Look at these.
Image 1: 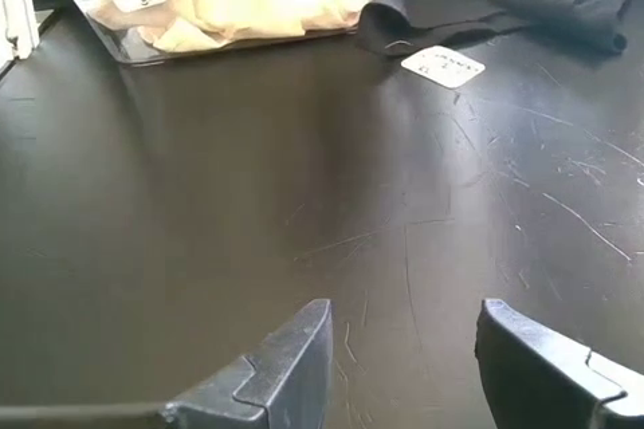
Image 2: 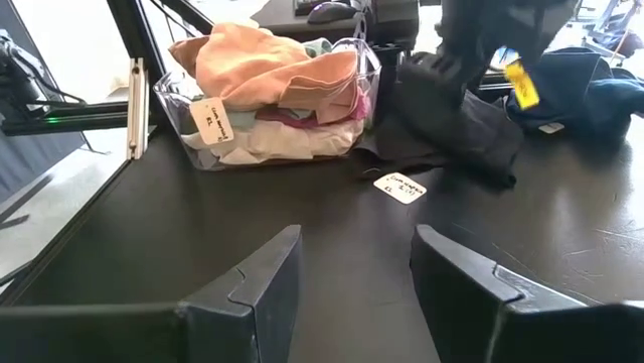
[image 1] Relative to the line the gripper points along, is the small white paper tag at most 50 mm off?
No.
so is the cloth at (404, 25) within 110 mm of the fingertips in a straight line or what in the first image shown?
No.
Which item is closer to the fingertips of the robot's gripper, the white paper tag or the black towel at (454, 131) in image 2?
The white paper tag.
